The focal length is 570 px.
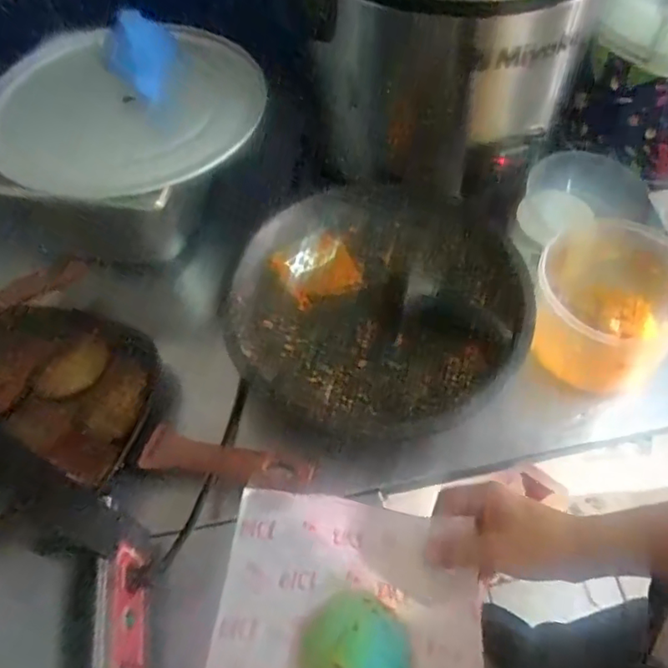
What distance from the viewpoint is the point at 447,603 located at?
49.7cm

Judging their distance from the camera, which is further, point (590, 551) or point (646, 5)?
point (646, 5)

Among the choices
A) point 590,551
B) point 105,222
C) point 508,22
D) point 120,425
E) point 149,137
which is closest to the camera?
point 590,551

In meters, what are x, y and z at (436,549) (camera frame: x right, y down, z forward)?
(0.087, 0.181, 0.481)

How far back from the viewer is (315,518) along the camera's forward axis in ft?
1.907

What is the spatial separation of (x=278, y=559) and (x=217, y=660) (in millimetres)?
96

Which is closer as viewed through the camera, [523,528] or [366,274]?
[523,528]

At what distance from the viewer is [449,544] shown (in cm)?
47.7

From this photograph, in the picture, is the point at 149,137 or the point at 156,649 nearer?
the point at 156,649

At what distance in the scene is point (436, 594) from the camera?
1.647ft

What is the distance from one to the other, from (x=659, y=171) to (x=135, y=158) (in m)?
0.808

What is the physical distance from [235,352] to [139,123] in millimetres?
483

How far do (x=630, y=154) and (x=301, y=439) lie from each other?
23.06 inches

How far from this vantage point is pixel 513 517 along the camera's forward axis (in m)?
0.470

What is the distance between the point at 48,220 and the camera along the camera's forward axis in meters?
0.740

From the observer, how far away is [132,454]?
2.105ft

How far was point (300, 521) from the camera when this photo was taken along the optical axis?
23.00 inches

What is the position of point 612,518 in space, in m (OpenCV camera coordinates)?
(0.224, 0.148, 0.445)

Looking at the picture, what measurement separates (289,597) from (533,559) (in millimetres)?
234

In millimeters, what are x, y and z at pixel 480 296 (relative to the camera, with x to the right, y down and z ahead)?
(170, -44, 639)

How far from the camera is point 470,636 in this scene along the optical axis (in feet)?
1.595

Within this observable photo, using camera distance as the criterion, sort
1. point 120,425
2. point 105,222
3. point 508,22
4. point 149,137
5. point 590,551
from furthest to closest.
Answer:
1. point 149,137
2. point 105,222
3. point 120,425
4. point 508,22
5. point 590,551

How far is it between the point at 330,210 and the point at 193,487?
367mm
